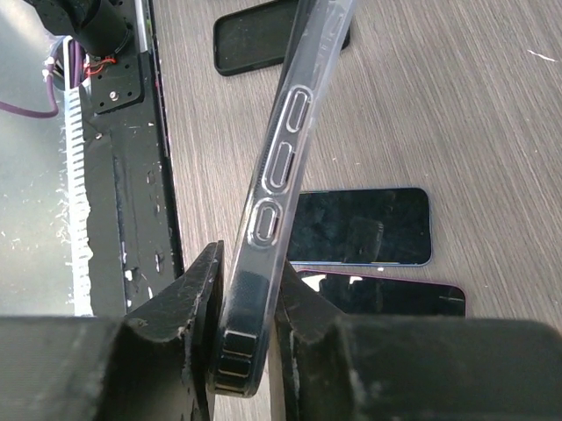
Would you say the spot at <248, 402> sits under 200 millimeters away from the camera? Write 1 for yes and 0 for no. 0
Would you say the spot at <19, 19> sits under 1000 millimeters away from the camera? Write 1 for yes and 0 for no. 1
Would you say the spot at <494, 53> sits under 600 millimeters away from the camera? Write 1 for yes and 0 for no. 1
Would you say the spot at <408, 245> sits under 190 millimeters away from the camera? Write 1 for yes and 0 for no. 0
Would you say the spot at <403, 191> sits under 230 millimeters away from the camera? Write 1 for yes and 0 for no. 0
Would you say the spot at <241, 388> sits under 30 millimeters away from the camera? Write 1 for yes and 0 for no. 0
